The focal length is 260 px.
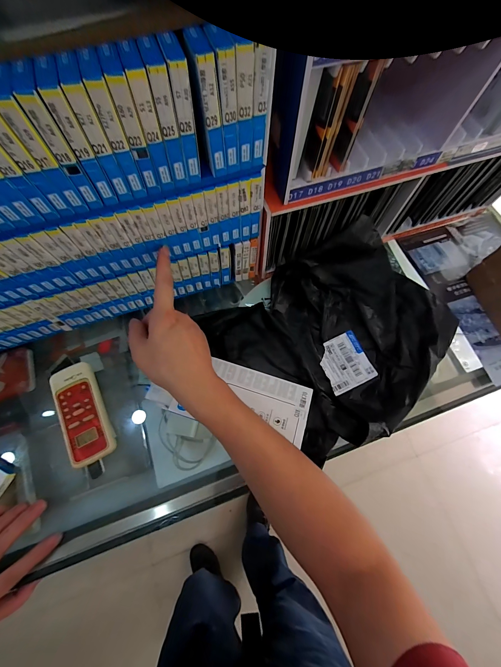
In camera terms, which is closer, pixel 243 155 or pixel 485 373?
pixel 243 155

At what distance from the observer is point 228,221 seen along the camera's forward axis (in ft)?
1.026

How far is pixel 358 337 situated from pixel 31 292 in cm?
43.3

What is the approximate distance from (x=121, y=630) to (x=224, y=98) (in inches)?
67.29

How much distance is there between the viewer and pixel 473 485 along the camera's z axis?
3.897ft

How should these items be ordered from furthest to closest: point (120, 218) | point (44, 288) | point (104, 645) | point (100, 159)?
point (104, 645), point (44, 288), point (120, 218), point (100, 159)

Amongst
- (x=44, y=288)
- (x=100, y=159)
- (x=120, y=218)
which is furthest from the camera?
(x=44, y=288)

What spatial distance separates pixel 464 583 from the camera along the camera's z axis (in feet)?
3.466

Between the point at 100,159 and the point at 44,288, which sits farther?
the point at 44,288

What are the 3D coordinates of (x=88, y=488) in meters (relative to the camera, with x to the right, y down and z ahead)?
(-0.345, 0.331, 0.563)

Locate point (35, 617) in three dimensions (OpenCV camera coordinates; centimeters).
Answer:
(-85.5, 112.9, 104.8)

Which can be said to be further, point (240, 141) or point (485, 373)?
point (485, 373)

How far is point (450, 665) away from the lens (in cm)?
17.9

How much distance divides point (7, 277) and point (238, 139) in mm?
271

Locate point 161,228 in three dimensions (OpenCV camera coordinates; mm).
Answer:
(-97, -114, 287)

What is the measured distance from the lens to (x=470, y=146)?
0.331 meters

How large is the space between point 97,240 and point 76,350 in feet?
1.604

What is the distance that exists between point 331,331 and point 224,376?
6.91 inches

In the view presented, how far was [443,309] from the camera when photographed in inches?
15.19

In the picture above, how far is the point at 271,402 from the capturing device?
35.8cm

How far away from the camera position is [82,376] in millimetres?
369

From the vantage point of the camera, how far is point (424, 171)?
34.4cm

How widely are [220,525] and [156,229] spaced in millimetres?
1257
